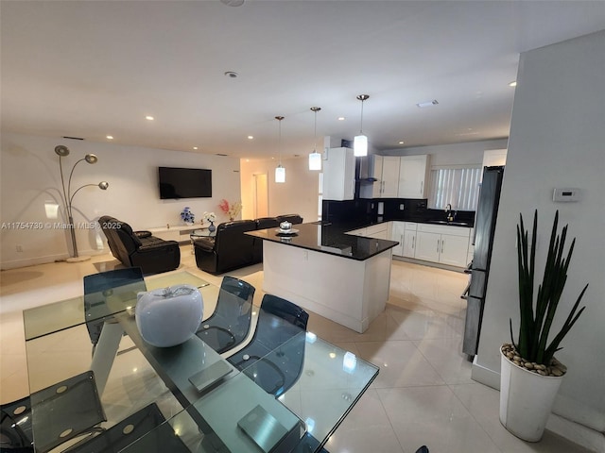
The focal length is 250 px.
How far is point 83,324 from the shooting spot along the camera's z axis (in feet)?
6.17

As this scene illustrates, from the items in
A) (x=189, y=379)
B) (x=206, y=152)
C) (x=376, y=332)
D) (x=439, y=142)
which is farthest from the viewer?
(x=206, y=152)

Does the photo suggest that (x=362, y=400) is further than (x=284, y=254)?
No

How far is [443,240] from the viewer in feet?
15.0

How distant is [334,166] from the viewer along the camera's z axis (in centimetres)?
431

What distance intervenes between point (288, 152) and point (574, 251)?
231 inches

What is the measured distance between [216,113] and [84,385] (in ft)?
9.50

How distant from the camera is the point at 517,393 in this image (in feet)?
4.93

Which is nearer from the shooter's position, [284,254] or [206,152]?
[284,254]

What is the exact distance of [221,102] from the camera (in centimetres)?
271

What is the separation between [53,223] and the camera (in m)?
5.00

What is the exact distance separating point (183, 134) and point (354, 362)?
4567 millimetres

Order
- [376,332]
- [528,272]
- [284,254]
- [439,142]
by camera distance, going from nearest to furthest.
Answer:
[528,272]
[376,332]
[284,254]
[439,142]

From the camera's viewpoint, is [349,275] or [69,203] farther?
[69,203]

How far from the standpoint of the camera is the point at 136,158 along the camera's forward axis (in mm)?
5945

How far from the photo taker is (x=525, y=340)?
1.51 meters

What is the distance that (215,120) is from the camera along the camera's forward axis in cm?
346

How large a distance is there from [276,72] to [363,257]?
69.1 inches

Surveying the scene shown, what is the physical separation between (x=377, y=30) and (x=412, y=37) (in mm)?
237

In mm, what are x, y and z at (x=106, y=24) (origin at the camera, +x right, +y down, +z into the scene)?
(-1120, -1158, 1422)

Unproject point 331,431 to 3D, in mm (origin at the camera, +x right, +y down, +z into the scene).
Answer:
(120, 857, 1037)

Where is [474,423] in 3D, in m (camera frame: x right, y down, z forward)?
(1.12, 1.29, 1.63)

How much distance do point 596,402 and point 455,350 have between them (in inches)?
34.9
